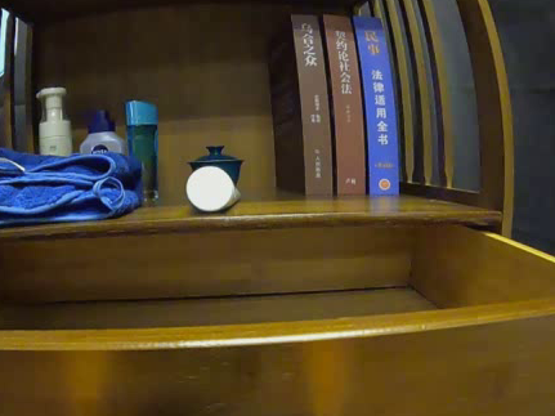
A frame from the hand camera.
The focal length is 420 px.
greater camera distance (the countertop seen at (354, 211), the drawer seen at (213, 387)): The countertop
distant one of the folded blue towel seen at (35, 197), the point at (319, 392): The folded blue towel seen at (35, 197)
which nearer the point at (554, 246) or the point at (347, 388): The point at (347, 388)
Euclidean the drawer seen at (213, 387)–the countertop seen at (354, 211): 0.240 metres
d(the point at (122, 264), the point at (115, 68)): 0.412 metres
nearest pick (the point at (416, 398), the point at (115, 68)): The point at (416, 398)
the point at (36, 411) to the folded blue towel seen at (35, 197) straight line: 0.239 metres
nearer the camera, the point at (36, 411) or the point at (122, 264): The point at (36, 411)
